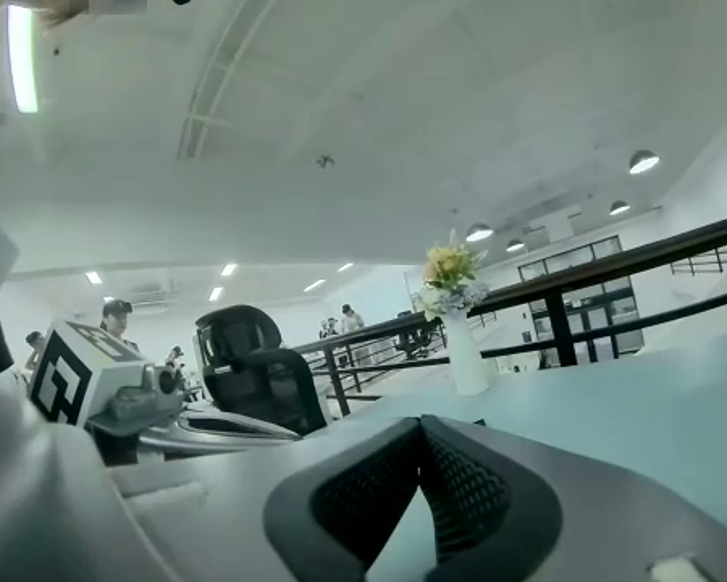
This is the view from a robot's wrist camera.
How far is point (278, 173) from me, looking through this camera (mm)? Close to 3096 mm.
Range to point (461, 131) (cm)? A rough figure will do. Depth: 294 cm.
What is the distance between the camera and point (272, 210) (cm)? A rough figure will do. About 326 cm.
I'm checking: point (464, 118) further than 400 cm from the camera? No.
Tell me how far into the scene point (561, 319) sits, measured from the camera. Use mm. Point (561, 319) sits about 647 mm away.
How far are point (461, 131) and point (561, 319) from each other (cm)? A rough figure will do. I'd say 337 cm.
